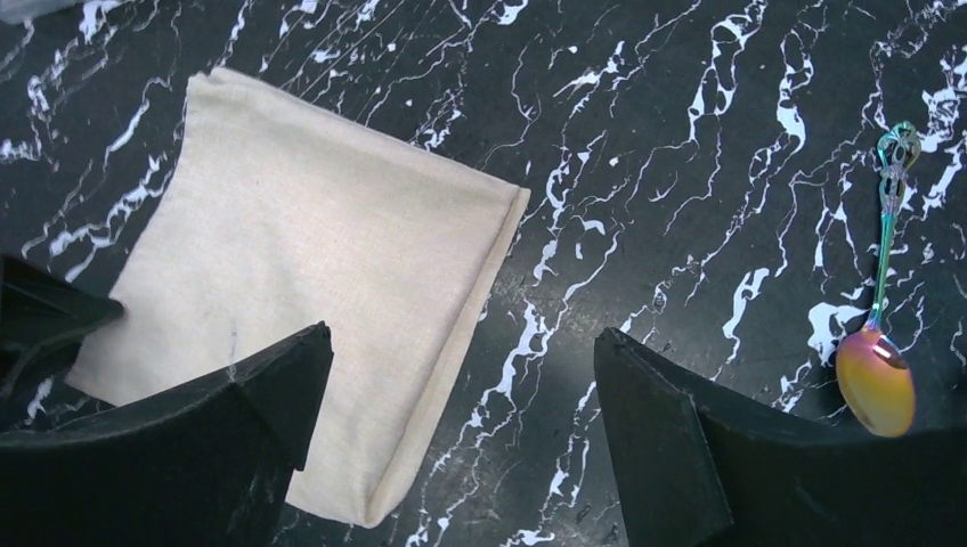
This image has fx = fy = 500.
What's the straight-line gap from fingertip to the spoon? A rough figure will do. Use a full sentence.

From the fingertips, the distance to the spoon comes to 11 in.

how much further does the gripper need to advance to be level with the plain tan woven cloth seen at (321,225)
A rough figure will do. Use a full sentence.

Counting only the direction the gripper points, the plain tan woven cloth is ahead of the jaw tips by 7 in.

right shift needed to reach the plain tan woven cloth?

no

